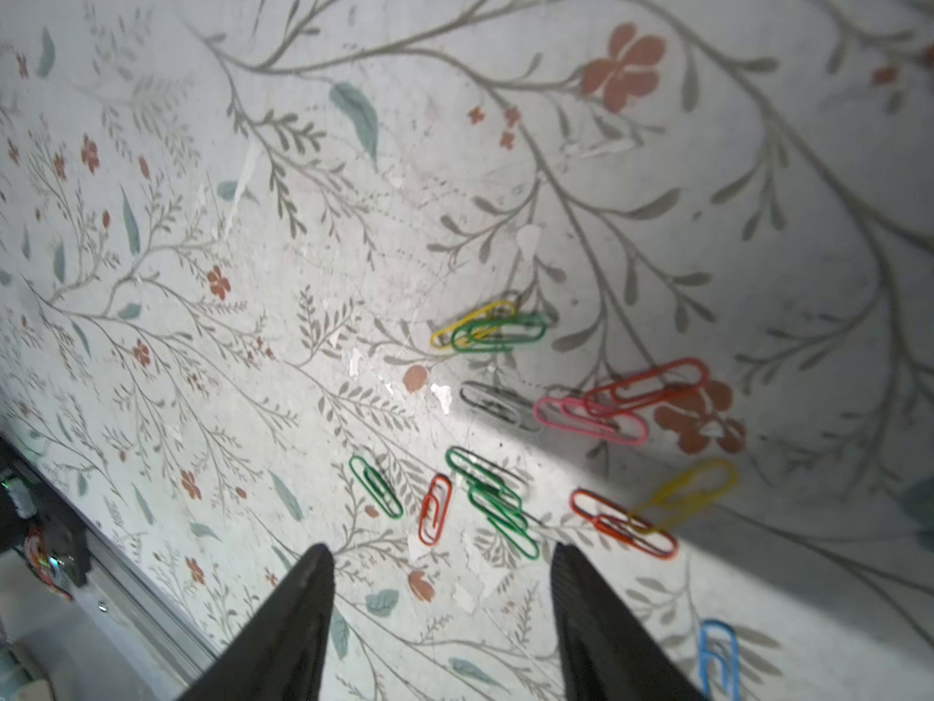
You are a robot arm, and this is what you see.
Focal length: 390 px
- sideways alignment to the paperclips at pixel (496, 503) (centimeters): right 1.5
- the paperclips at pixel (496, 503) camera range (centimeters): 12.6
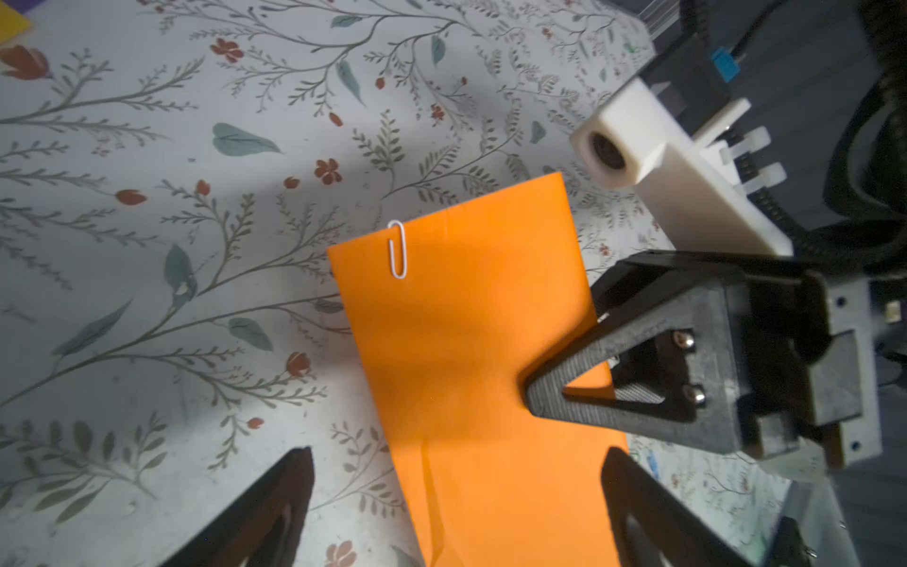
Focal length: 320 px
- sideways alignment to the white paperclip at pixel (397, 250) (centimeters): left 2.3
- the white paperclip at pixel (397, 250) camera range (centimeters): 13.0
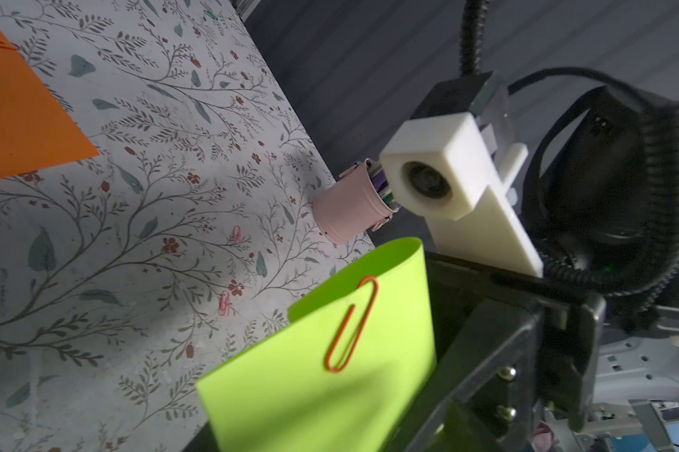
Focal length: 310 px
- sideways alignment to the orange paperclip at pixel (350, 324) (centimeters): right 0.3
- the orange paperclip at pixel (350, 324) camera range (centimeters): 8.5
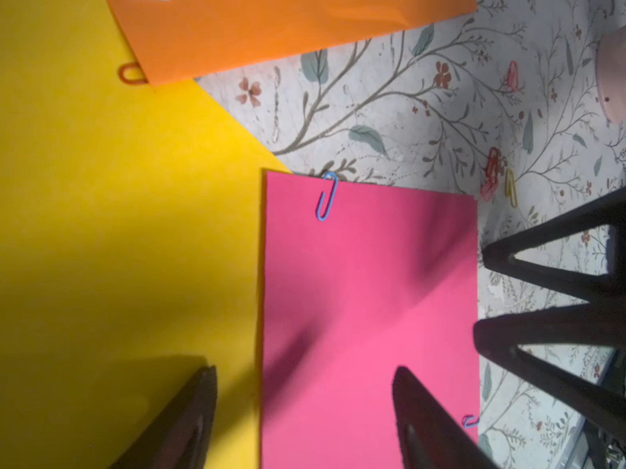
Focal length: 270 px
- sideways alignment to the magenta sheet at pixel (367, 299) (centimeters): right 3.2
- the magenta sheet at pixel (367, 299) camera range (centimeters): 13.2
